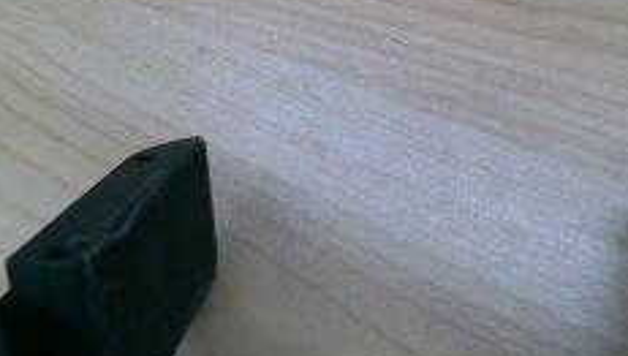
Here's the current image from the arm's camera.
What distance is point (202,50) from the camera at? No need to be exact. Looks like 12 centimetres.
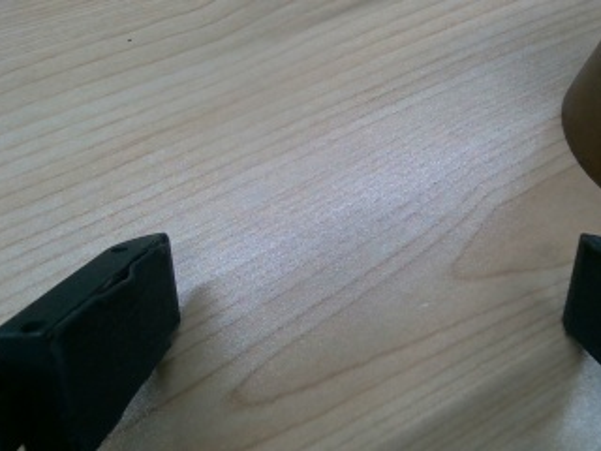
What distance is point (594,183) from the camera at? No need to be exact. Looks like 11 centimetres.
